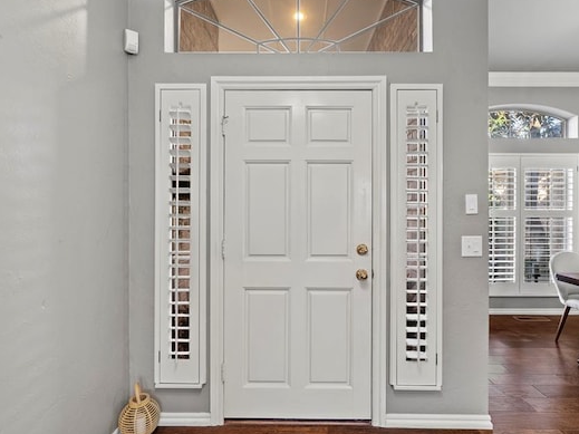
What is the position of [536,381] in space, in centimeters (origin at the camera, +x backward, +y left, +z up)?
(-303, -191, -127)

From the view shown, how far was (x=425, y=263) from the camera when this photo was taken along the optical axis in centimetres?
227

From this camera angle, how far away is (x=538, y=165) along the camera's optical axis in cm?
490

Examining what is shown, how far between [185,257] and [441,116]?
5.54 feet

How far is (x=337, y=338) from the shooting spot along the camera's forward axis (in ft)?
7.71

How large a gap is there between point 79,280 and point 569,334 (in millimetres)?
4800

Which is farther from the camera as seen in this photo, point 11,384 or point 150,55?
point 150,55

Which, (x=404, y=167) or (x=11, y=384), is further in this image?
(x=404, y=167)

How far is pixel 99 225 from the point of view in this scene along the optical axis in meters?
2.05

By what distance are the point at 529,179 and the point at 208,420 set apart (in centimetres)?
464

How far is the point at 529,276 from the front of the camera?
16.3 feet

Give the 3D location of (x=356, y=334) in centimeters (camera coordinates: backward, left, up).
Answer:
(-233, -40, -69)

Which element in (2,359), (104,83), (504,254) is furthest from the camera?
(504,254)

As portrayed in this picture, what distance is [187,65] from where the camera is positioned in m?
2.35

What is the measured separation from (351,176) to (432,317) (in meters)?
0.94

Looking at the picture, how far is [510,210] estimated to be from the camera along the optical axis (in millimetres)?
4924

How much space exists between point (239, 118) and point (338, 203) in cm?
77

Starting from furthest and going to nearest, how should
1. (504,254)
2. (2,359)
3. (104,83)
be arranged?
(504,254) > (104,83) > (2,359)

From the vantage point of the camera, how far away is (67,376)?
180 centimetres

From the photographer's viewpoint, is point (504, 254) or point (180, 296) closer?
point (180, 296)

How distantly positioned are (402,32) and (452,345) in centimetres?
192

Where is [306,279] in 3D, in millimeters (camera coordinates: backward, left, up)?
(-2350, -101, -370)

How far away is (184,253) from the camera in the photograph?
232cm
